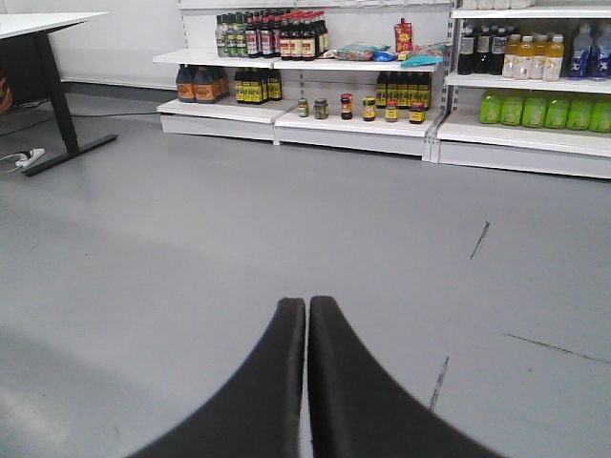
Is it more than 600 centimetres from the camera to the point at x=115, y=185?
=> no
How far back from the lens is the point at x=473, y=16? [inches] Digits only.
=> 84.6
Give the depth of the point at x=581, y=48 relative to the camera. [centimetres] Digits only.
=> 205.2
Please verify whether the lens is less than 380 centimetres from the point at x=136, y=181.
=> yes
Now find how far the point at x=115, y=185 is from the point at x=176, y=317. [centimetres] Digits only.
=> 126.7
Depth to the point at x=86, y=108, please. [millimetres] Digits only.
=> 3860
